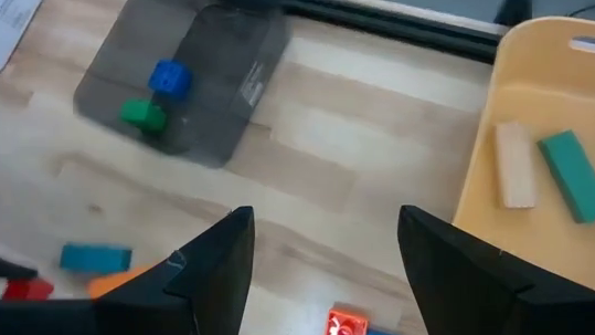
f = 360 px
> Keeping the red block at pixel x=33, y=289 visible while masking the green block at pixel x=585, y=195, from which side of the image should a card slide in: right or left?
right
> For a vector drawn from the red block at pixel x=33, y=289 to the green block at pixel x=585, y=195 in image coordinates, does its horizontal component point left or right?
right
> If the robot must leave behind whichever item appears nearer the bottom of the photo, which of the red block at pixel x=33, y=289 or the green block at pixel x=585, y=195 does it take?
the green block
